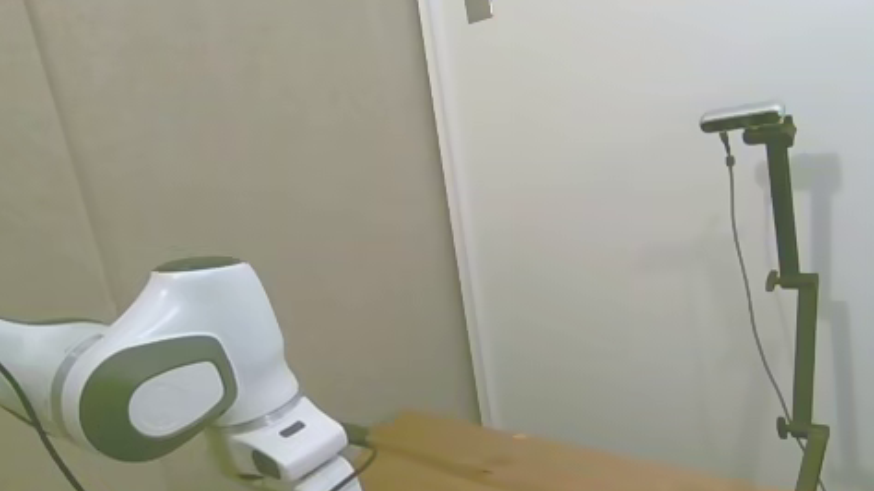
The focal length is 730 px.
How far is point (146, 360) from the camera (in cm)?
51.4
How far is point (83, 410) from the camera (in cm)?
50.2
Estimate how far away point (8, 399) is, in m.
0.558
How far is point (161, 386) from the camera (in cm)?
51.8
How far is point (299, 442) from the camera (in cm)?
59.4
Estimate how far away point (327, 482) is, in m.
0.595
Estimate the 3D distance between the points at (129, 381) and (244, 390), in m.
0.098
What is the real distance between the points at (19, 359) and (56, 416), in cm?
6.5
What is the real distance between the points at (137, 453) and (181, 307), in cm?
11.1
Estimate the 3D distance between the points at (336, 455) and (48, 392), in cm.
21.6
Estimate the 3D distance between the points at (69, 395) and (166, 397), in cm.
6.6
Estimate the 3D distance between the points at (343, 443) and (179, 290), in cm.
17.8
